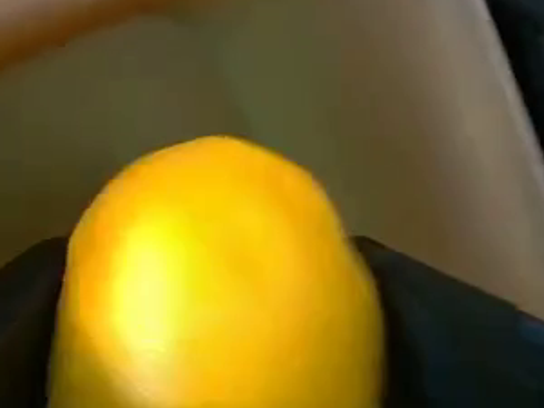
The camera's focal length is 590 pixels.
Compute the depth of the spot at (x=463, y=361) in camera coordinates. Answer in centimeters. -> About 7.8 centimeters
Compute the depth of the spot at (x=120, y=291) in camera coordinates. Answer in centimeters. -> About 7.7 centimeters
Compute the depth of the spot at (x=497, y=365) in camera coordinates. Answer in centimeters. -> About 7.2 centimeters
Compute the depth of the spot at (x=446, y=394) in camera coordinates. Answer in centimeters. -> About 8.2 centimeters
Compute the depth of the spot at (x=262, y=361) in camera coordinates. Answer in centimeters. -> About 7.6 centimeters
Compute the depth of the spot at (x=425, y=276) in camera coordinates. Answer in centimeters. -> About 9.3 centimeters
